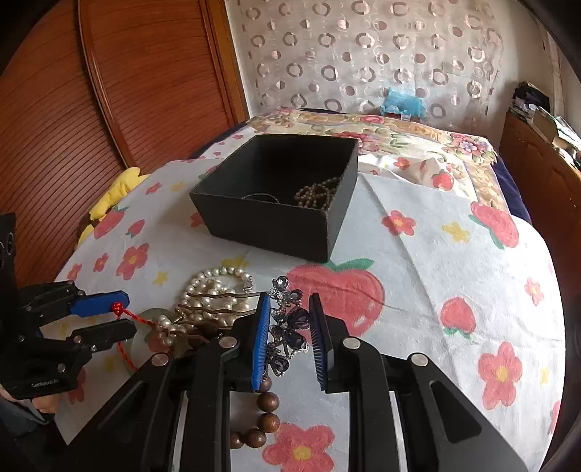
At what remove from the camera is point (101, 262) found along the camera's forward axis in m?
0.231

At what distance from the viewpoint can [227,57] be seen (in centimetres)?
147.9

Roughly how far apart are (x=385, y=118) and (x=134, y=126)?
1.272 m

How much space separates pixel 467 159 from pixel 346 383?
1172 millimetres

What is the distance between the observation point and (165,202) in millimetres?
293

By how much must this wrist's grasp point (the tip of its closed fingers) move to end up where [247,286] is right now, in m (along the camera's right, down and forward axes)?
(-0.035, -0.003, 0.047)

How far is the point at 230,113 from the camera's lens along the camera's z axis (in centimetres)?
116.0

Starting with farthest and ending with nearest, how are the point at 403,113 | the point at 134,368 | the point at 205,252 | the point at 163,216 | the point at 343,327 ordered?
the point at 403,113 > the point at 163,216 > the point at 205,252 > the point at 134,368 > the point at 343,327

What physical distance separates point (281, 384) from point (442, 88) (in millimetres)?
2086

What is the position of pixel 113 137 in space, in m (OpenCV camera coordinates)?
(-0.677, -0.413, 0.582)

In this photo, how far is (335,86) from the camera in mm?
1558

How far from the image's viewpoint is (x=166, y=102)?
2.471 ft

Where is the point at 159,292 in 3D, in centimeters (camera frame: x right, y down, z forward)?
(-12.5, 4.6, 18.6)

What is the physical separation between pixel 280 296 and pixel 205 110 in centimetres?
121.7

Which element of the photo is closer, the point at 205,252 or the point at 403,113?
the point at 205,252

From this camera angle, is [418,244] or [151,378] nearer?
[151,378]

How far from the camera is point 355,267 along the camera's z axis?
177mm

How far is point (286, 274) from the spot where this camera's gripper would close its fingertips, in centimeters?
5.4

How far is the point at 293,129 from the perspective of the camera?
1080 mm

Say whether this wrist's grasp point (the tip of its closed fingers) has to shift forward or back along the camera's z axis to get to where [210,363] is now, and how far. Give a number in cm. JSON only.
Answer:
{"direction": "back", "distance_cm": 6.3}

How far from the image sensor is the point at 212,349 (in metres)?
0.073

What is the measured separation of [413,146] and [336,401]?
1.077m

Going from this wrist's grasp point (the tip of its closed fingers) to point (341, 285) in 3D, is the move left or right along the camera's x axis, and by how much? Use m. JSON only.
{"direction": "right", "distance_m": 0.039}

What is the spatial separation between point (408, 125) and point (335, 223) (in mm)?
1187

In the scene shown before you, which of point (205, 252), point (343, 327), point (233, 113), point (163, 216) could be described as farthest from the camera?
point (233, 113)

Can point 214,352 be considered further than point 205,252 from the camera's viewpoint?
No

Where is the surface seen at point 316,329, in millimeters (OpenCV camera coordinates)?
(11, 37, 91)
